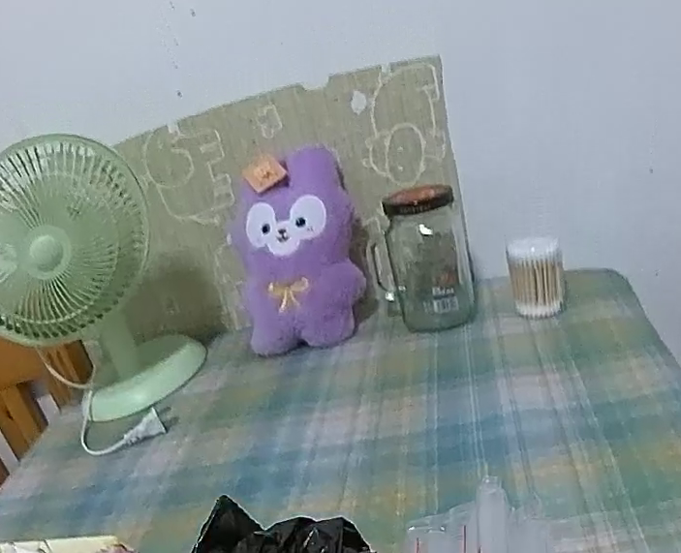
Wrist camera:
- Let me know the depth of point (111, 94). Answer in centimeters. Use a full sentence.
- The distance between the lens and point (111, 94) is 69.8 cm.
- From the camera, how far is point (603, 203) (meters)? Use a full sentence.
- The distance between the lens and point (603, 203) is 0.651 m.
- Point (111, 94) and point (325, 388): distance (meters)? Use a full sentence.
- The actual distance between point (111, 94) and point (325, 388) is close to 0.467 m.
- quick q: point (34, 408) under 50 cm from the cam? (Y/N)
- N
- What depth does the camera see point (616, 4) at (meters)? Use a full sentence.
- Relative to the camera, point (616, 4) sits at a depth of 0.574 m.
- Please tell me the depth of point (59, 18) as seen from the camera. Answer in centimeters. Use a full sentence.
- From where the picture was taken, point (59, 18) is about 66.8 cm away.
